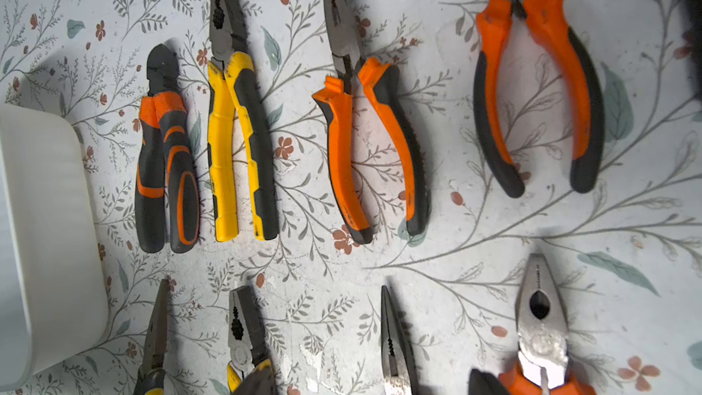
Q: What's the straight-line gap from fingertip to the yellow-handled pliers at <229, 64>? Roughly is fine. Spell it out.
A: Two hundred twenty-two millimetres
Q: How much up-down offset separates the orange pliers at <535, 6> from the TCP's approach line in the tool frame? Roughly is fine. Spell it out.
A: Ninety-three millimetres up
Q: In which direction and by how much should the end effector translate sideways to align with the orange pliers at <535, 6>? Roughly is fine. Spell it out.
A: Seventy-four millimetres right
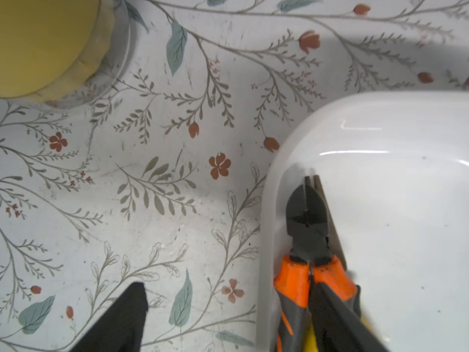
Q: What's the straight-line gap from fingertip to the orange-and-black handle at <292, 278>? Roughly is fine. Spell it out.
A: Sixty millimetres
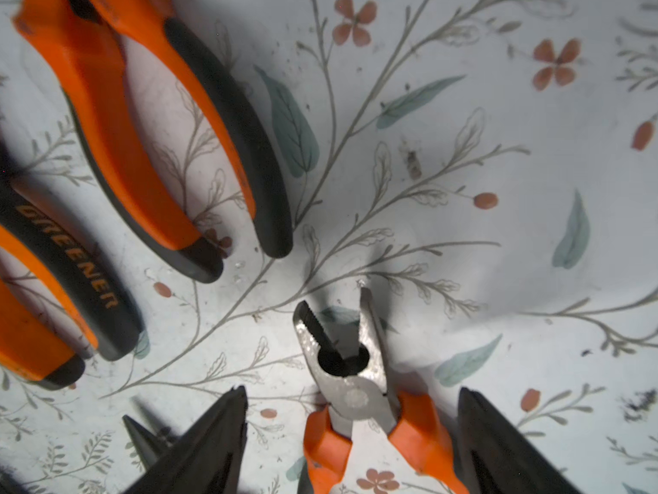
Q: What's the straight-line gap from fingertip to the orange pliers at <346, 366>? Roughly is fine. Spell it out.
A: Nineteen millimetres
